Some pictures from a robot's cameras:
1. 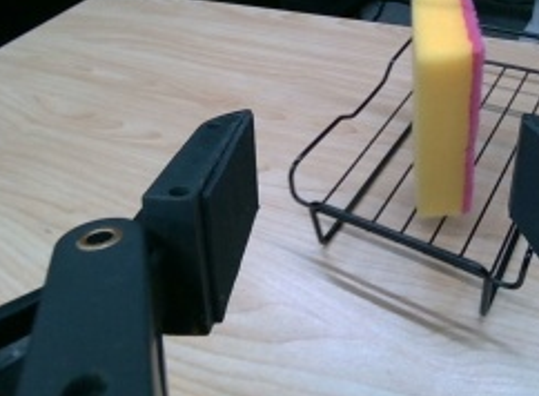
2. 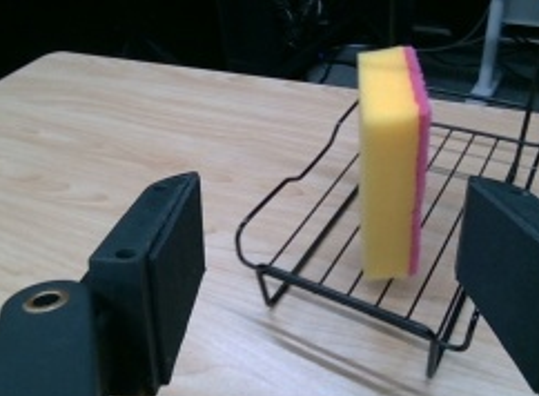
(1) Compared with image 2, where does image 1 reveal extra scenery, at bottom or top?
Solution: bottom
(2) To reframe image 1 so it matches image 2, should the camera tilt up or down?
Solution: up
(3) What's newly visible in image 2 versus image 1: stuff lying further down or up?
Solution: up
